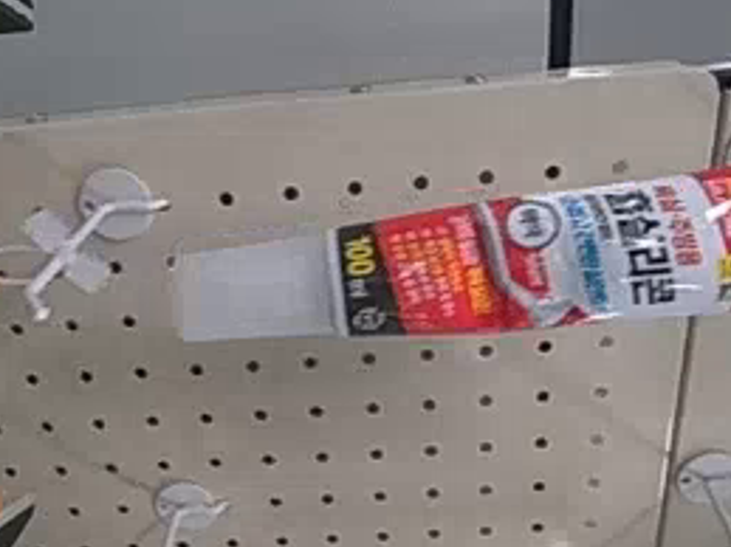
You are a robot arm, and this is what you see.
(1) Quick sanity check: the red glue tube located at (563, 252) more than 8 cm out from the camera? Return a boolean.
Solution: true
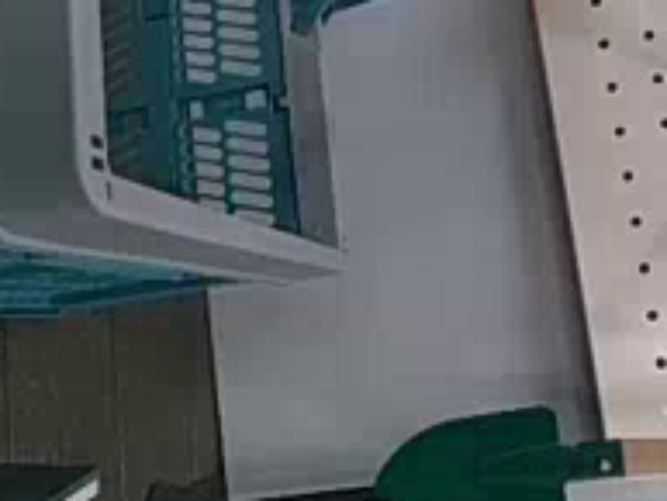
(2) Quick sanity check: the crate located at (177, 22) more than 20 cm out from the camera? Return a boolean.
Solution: true
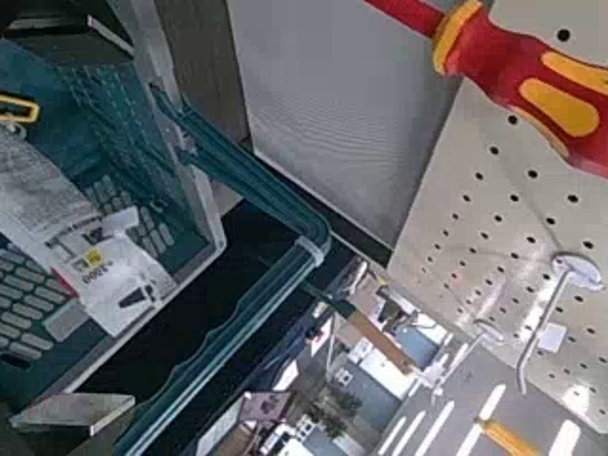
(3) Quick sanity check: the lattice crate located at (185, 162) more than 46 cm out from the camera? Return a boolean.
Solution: false
